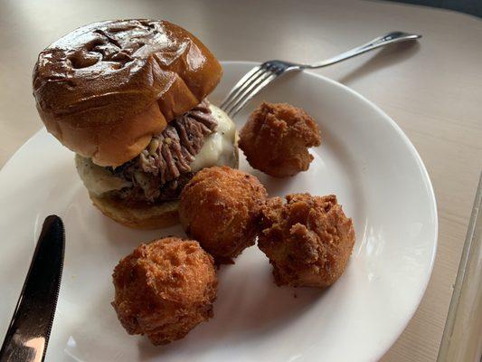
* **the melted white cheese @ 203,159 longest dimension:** 9 cm.
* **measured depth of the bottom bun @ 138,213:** 41 cm.
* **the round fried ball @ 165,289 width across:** 5 cm.
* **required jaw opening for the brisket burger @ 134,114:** 11 cm.
